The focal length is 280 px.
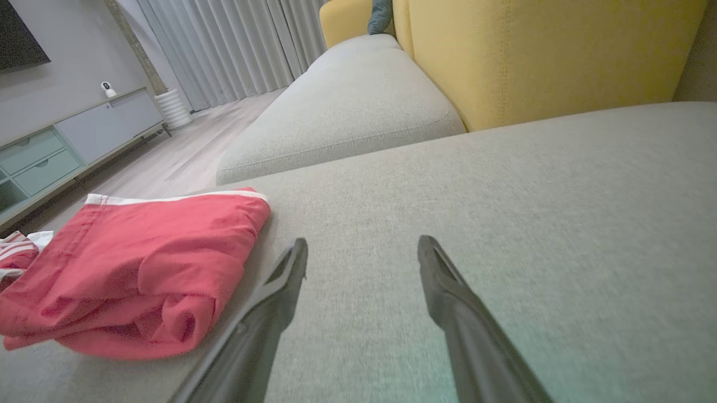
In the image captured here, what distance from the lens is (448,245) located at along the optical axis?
19.1cm

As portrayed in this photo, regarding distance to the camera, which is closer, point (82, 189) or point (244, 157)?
point (244, 157)

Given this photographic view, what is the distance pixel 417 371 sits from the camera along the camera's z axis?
0.14 metres

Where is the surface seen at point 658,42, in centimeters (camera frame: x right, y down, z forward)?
(42.9, -26.0, 36.3)

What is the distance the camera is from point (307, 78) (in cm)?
112.9

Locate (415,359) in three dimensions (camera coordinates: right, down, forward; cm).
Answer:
(2.9, 7.0, 14.1)

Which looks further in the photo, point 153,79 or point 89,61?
point 153,79

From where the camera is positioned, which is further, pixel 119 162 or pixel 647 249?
pixel 119 162

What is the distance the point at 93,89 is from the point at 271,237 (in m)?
3.36

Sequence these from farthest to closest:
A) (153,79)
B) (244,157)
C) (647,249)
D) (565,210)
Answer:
(153,79) → (244,157) → (565,210) → (647,249)

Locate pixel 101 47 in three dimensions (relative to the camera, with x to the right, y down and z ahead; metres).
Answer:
(-2.434, -1.669, 2.473)

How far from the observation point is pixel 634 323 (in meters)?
0.13

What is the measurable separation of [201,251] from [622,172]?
32.1 centimetres

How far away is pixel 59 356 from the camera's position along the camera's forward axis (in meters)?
0.20

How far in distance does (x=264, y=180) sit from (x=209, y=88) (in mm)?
3983

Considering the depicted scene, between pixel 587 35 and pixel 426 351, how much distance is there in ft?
1.60

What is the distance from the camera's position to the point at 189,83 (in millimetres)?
3492

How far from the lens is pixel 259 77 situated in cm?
342.0

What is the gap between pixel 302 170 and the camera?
0.38m

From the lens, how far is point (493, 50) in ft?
1.36

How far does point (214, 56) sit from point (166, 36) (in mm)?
579

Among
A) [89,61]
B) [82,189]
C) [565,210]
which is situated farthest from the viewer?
[89,61]

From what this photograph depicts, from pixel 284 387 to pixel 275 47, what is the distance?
3873 mm
